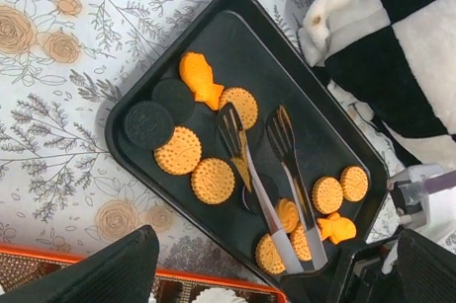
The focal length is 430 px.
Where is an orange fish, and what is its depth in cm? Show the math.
Location: (194, 67)
Endpoints: (184, 55), (219, 108)
Size in the image = √((219 − 184)² + (108 − 55)²) = 64 px
Actual size ≈ 6.4 cm
Depth = focal length × actual size / size in the image = 430 × 6.4 / 64 = 43.0 cm
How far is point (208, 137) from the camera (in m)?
0.452
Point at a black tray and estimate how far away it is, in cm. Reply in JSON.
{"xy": [234, 35], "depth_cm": 47.8}
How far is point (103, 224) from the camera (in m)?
0.384
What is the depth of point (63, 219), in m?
0.364
